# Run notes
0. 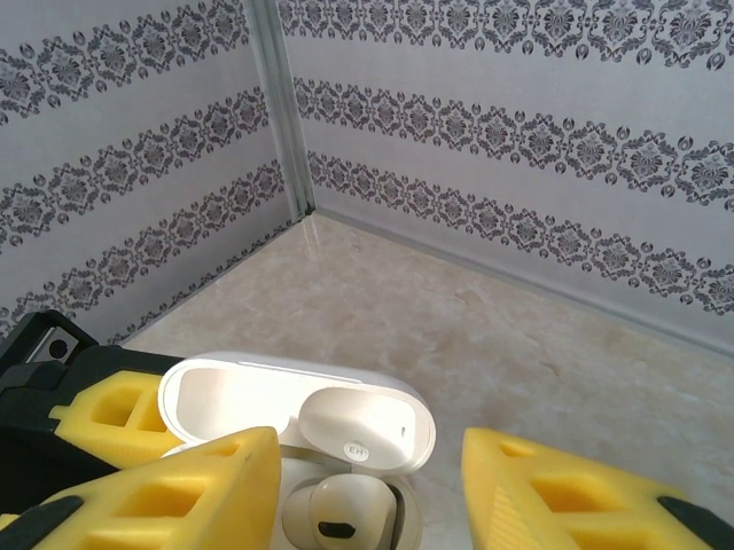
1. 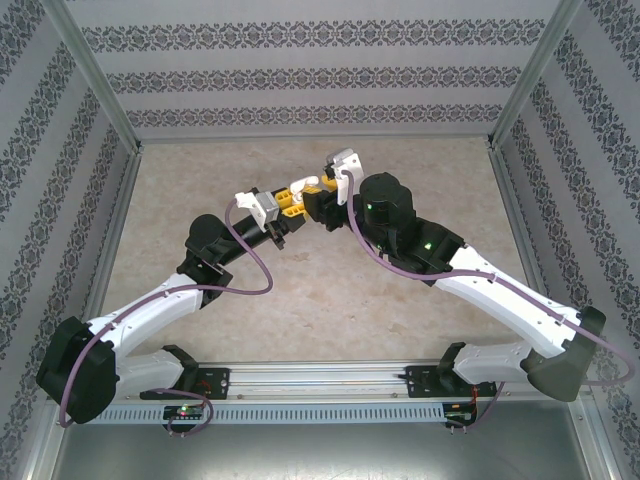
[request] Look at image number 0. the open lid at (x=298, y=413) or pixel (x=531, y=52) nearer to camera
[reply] open lid at (x=298, y=413)
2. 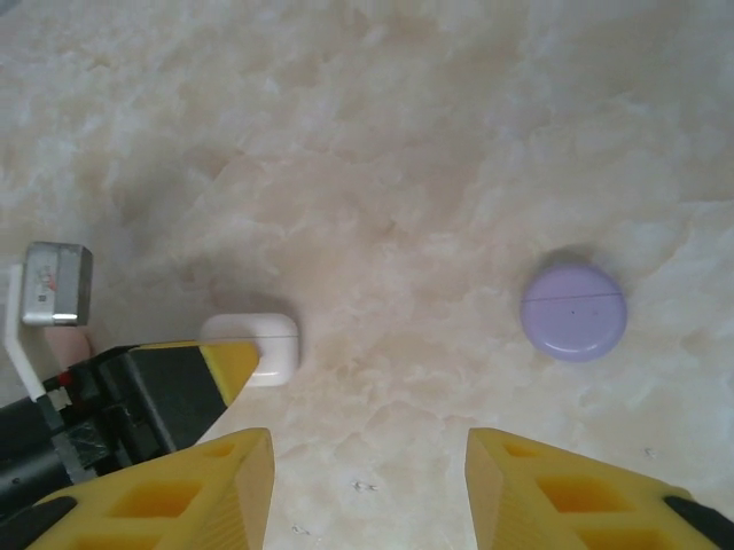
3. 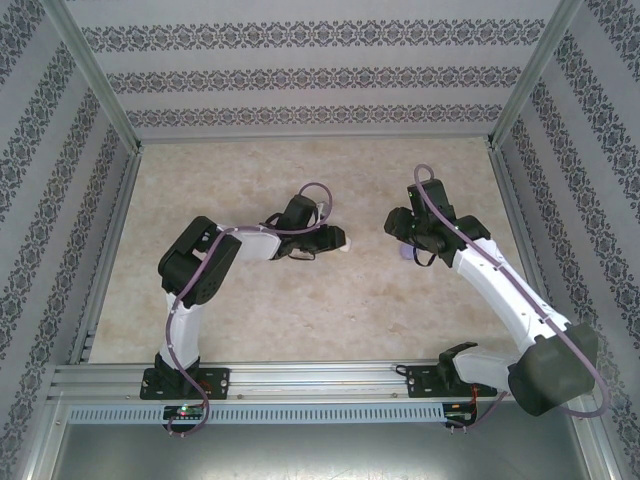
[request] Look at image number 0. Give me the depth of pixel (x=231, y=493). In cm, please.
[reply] 6.7
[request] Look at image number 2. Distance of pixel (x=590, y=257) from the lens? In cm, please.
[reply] 23.5
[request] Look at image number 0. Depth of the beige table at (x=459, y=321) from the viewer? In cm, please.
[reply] 61.7
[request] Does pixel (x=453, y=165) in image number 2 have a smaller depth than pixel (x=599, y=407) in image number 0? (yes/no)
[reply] yes
